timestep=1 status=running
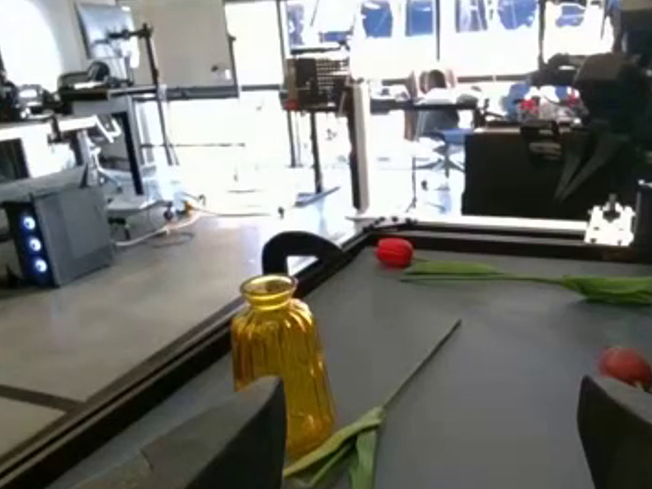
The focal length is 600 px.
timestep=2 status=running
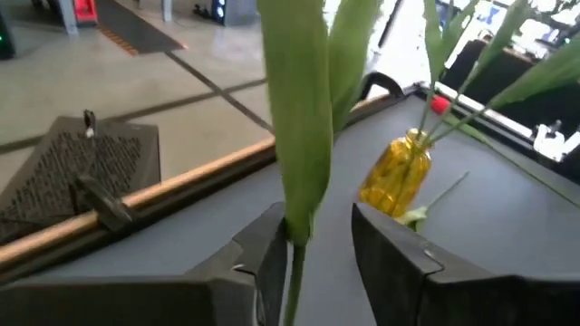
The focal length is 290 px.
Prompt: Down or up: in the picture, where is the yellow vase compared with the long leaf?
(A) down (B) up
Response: A

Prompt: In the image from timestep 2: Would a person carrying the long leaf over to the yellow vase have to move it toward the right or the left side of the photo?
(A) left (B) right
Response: A

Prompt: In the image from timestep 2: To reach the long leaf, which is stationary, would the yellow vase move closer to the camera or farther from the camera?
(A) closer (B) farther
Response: A

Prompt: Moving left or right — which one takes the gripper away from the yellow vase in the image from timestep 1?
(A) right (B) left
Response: A

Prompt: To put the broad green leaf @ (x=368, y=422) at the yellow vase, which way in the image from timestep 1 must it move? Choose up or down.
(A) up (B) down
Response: A

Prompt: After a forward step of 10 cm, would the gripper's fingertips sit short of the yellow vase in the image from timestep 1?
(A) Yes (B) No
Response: A

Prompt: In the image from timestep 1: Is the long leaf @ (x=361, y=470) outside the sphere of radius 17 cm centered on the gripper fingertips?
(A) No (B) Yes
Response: B

